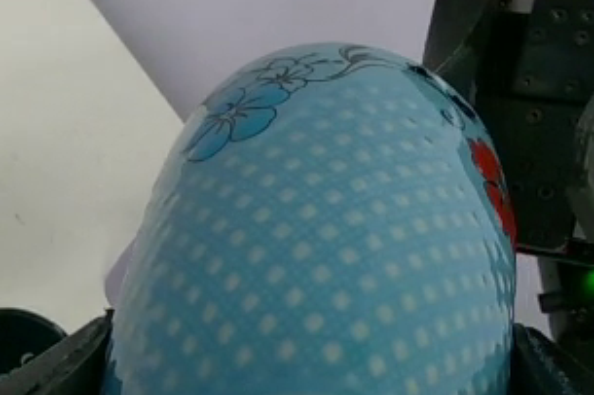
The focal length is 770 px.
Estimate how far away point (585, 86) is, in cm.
25.4
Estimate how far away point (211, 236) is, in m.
0.118
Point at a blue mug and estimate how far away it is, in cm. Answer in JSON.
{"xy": [308, 355], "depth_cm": 10.4}
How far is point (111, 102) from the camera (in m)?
0.748
